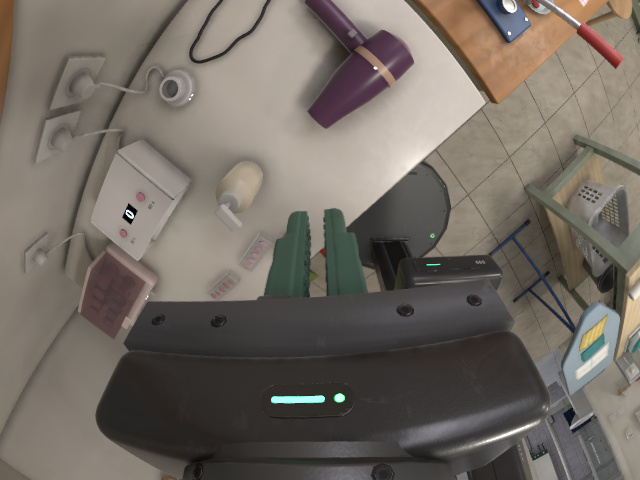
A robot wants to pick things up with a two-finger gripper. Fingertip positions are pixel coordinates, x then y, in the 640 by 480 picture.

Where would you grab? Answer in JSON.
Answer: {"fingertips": [[219, 192], [247, 225]]}

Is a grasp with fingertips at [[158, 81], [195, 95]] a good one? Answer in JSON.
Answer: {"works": true}

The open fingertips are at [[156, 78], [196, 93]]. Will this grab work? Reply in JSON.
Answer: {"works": true}

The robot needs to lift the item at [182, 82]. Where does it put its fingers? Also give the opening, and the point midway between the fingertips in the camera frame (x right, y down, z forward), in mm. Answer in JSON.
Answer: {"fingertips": [[163, 106], [183, 64]], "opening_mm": 85, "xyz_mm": [-258, -270, 395]}

